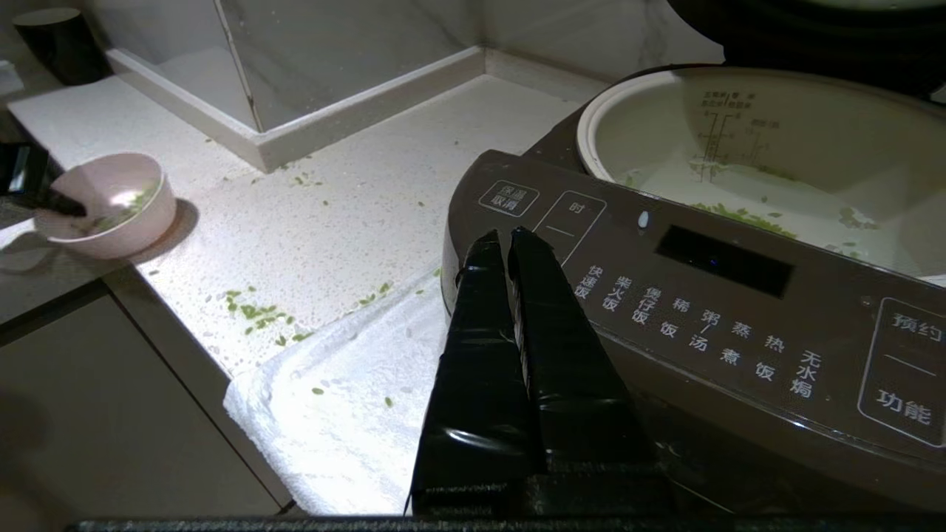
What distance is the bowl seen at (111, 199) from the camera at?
Estimated at 53.0 centimetres.
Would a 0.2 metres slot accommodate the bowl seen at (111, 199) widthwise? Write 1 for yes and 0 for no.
1
